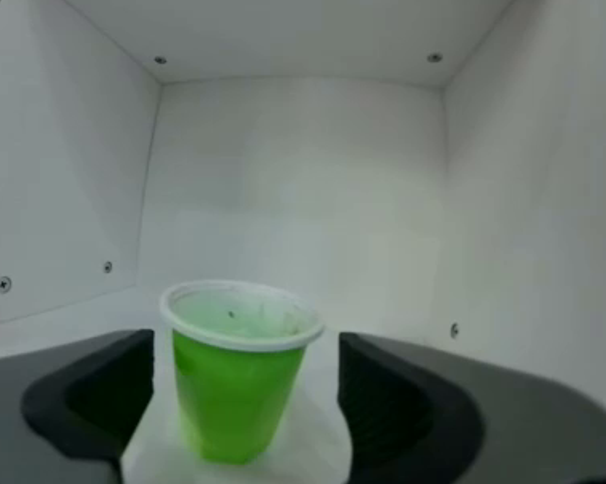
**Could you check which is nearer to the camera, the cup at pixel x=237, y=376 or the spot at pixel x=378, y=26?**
The cup at pixel x=237, y=376

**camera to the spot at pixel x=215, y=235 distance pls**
284 millimeters

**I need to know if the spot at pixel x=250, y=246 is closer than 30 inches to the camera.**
Yes

